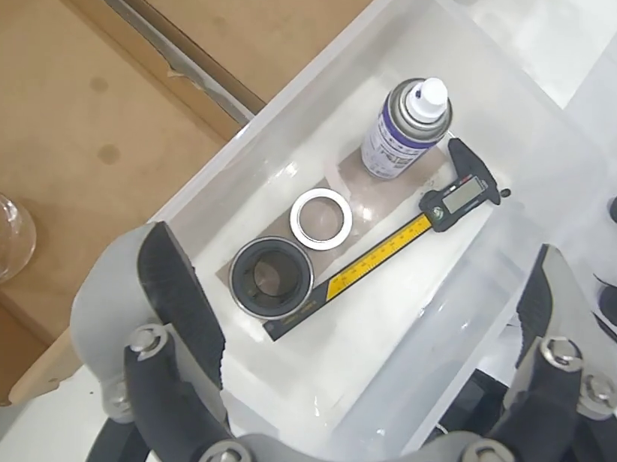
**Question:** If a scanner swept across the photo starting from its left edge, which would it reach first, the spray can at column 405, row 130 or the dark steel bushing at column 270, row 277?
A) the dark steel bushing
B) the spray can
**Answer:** A

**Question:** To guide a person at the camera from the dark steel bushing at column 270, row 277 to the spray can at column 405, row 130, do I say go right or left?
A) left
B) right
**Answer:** B

